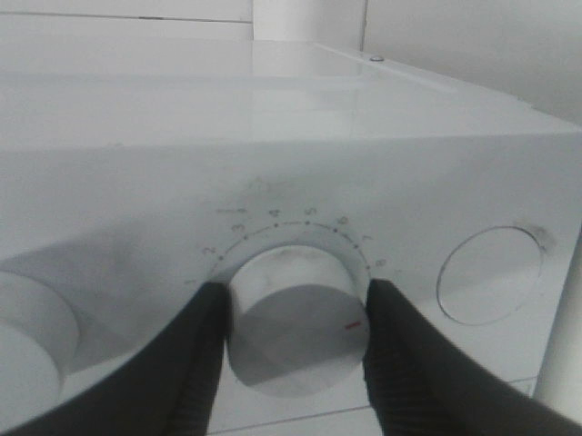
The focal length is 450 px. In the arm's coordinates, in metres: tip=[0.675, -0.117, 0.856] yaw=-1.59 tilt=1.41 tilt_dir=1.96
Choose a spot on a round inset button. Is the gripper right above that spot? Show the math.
Round inset button: pixel (491, 277)
Going straight down, the gripper lands at: (292, 318)
Error right in the picture ≈ -0.010 m, after correcting for the viewing angle (in raw pixels, the point is right of the landing spot)
Error up in the picture ≈ -0.010 m, after correcting for the viewing angle (in raw pixels, the point is above the landing spot)
Picture right, in the arm's axes = (cos(yaw), sin(yaw)) = (cos(-1.59), sin(-1.59)) = (-0.019, -1.000)
Picture up, in the arm's axes = (-sin(yaw), cos(yaw)) = (1.000, -0.019)
Move = error right · picture right + error up · picture up = -0.010 · (-0.019, -1.000) + (-0.010) · (1.000, -0.019) = (-0.010, 0.010) m
Target = tip + move = (0.675, -0.117) + (-0.010, 0.010) = (0.665, -0.107) m
Length of the move = √((-0.010)² + 0.010²) = 0.014 m
Lined up (within 0.02 m)? 0.014 < 0.02, so yes
